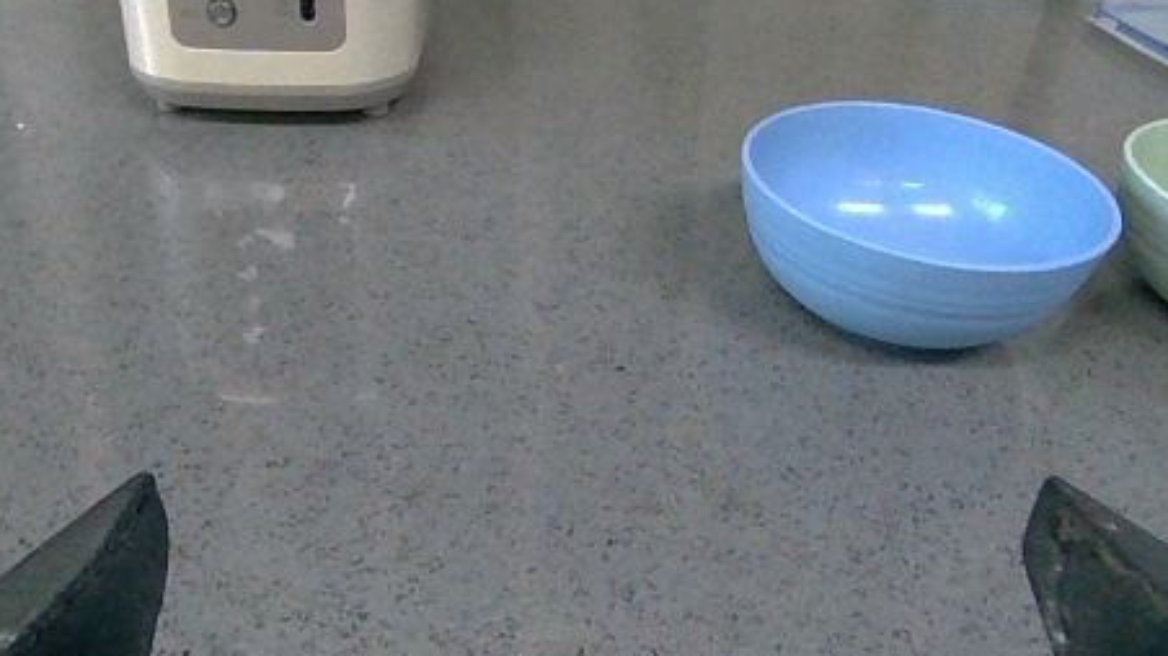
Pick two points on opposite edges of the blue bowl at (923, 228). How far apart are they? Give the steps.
True size ≈ 12.3 cm
Edges: (750, 225), (1120, 225)
Apparent size = 1120 - 750 = 370 px
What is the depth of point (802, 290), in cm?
36.2
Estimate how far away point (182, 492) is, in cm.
30.3
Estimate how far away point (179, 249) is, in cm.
42.1
